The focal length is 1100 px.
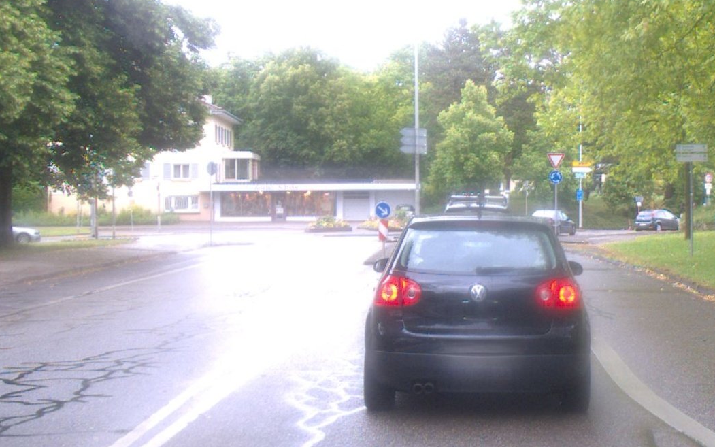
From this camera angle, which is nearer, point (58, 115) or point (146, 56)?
point (58, 115)

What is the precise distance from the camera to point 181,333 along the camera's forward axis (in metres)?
14.1

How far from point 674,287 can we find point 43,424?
16241 mm

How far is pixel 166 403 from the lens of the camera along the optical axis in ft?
29.1

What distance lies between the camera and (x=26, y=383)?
10339 mm

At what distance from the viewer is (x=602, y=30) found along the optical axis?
2813 centimetres

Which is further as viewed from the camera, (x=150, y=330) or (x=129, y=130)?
(x=129, y=130)

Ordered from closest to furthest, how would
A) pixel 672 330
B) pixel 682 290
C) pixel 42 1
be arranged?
pixel 672 330 → pixel 682 290 → pixel 42 1

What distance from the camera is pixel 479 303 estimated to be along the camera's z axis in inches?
304

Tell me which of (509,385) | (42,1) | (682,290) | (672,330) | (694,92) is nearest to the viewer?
(509,385)

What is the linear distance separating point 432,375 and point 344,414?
901 mm

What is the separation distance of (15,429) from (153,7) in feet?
99.4

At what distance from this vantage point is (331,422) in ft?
26.0

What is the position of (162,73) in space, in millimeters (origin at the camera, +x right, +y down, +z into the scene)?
(-6914, -5134, 40175)

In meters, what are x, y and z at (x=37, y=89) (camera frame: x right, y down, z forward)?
(-8.68, -3.50, 31.04)

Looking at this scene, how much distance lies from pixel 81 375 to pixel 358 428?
389 cm

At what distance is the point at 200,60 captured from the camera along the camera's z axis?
4183cm

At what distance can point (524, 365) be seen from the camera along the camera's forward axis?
7578 mm

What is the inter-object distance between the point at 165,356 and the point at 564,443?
18.6 ft

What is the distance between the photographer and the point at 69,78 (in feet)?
103

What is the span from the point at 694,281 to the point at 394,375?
15.9 meters

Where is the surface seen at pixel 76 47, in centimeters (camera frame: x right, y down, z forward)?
(-793, -476, 3217)

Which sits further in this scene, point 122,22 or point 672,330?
point 122,22
